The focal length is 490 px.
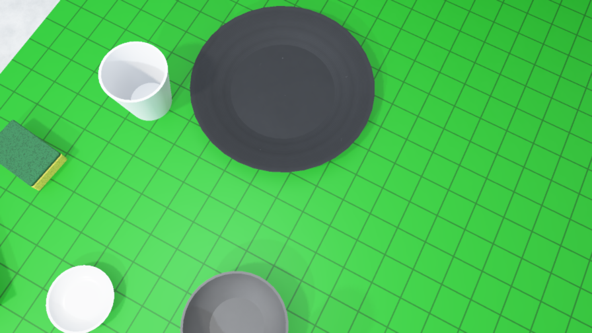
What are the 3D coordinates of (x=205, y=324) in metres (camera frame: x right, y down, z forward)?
(-0.113, 0.198, 0.614)

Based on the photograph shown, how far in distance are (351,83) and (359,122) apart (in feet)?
0.217

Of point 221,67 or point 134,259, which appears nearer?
point 134,259

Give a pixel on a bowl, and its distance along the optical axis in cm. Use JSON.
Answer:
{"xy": [80, 299], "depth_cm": 62.2}

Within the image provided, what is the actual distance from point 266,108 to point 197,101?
0.322 ft

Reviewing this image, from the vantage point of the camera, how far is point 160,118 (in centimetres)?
70.6

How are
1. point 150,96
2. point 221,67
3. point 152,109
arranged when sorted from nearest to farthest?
point 150,96, point 152,109, point 221,67

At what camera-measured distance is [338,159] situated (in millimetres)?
694

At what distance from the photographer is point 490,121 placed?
718mm

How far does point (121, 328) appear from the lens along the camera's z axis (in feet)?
2.023

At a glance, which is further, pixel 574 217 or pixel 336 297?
pixel 574 217

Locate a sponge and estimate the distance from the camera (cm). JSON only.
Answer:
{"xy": [28, 155], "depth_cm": 65.5}

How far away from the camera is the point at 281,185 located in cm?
68.0

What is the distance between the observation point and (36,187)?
2.153 feet

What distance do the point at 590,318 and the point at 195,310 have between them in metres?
0.507

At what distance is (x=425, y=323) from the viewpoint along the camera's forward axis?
62.8 centimetres

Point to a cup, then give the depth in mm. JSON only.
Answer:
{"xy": [137, 79], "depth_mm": 704}

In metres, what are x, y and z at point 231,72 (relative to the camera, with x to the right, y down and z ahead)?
(-0.095, -0.140, 0.726)

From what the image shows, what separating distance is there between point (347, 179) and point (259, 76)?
0.202m

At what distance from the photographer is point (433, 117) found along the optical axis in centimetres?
71.8

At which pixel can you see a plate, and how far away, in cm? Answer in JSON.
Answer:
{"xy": [282, 89], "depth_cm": 72.1}
